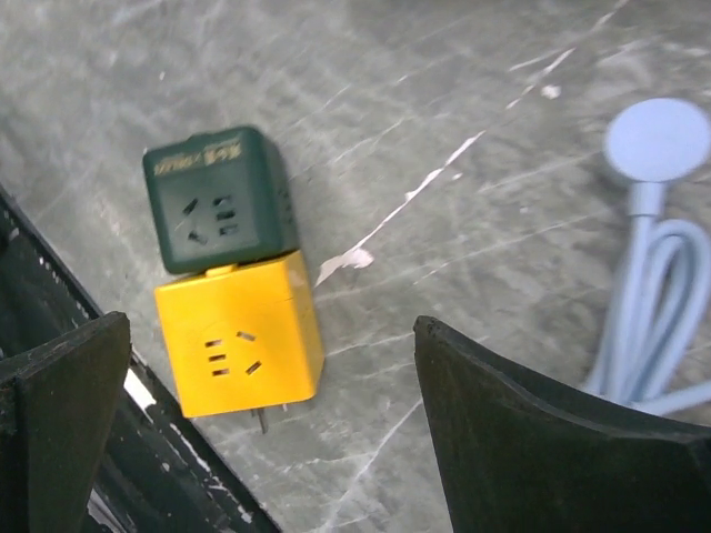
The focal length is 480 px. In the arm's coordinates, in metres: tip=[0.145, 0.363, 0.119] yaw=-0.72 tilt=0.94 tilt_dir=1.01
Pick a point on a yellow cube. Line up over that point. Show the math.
Yellow cube: pixel (236, 311)
Spot straight below the gripper: (302, 316)
Error right in the image ≈ -0.026 m
Error up in the image ≈ 0.002 m
Image right, in the arm's axes = (cos(yaw), sin(yaw)) = (cos(-0.72), sin(-0.72)) = (0.752, -0.659)
Image up, in the arm's axes = (-sin(yaw), cos(yaw)) = (0.659, 0.752)
Move = error right × image right + error up × image up = -0.026 × (0.752, -0.659) + 0.002 × (0.659, 0.752) = (-0.018, 0.019) m
Goal = tip + move = (0.145, 0.363) + (-0.018, 0.019) = (0.127, 0.382) m
Length of the move = √((-0.018)² + 0.019²) = 0.026 m
Lined up already (within 0.02 m)? 0.026 ≥ 0.02, so no
